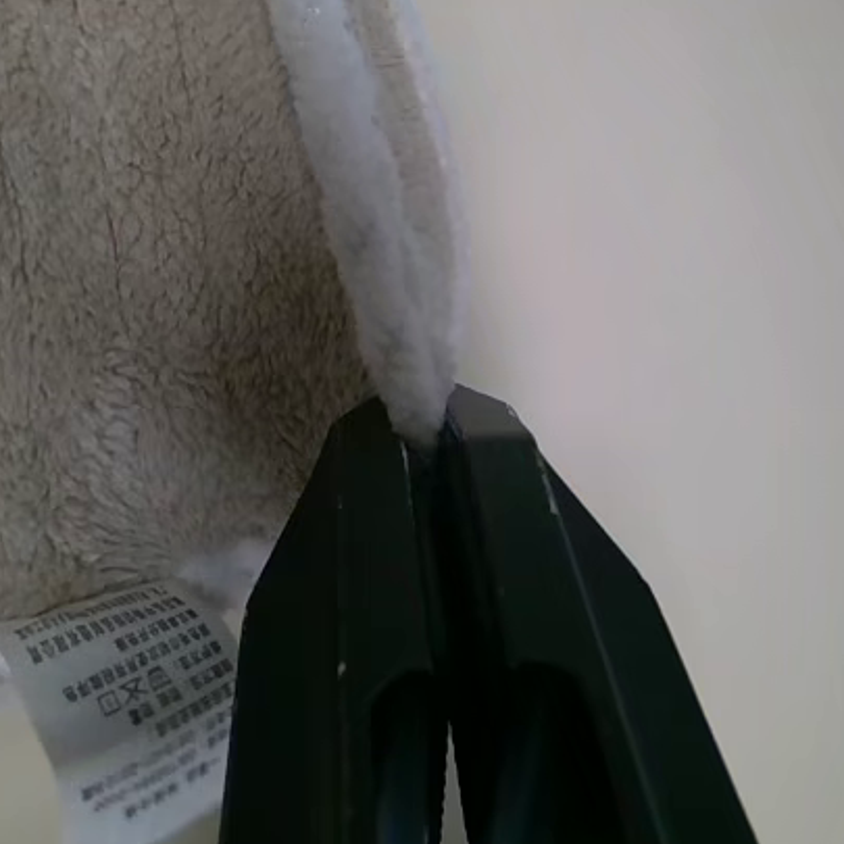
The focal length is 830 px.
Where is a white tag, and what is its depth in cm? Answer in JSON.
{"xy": [121, 676], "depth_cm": 8.5}
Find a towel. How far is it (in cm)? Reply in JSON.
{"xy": [67, 203], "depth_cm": 9.1}
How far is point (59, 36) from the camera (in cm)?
9.1
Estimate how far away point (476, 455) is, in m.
0.07
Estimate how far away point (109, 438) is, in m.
0.09
